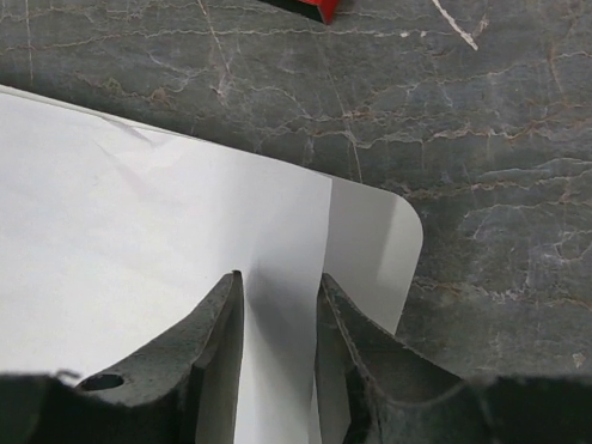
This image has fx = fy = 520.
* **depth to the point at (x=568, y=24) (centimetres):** 19.3
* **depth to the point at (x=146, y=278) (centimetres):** 22.1
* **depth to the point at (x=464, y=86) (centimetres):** 19.9
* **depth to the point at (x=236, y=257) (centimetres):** 21.3
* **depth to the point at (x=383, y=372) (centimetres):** 7.8
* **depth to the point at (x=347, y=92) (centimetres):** 20.8
